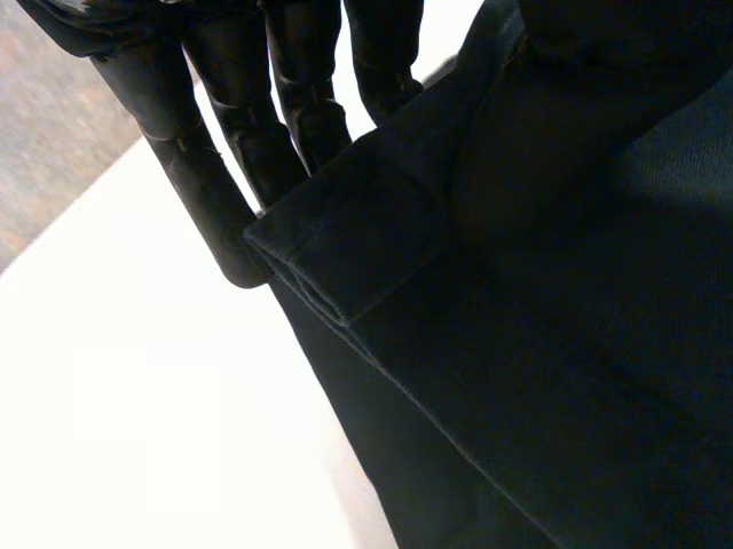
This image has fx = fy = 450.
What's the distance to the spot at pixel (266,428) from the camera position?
18.3 centimetres
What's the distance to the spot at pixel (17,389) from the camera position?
34.1 centimetres
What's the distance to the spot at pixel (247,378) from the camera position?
20.5 centimetres
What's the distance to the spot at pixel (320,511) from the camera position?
15.3 centimetres
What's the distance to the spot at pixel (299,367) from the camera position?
19.2 centimetres
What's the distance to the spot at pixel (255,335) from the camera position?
21.8 centimetres
